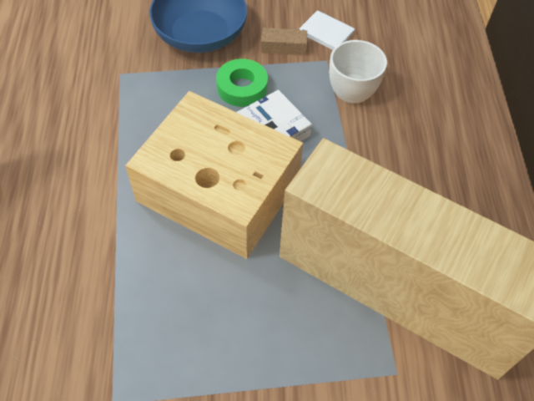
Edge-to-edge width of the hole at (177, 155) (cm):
1.7
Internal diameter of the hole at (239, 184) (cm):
1.4
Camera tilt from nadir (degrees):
33
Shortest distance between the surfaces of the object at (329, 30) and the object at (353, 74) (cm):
4.1
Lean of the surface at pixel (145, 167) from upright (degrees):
90
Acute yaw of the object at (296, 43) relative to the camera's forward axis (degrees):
89
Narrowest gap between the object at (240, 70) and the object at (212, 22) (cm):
2.3
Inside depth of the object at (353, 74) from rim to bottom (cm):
4.9
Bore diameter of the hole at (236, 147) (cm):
1.9
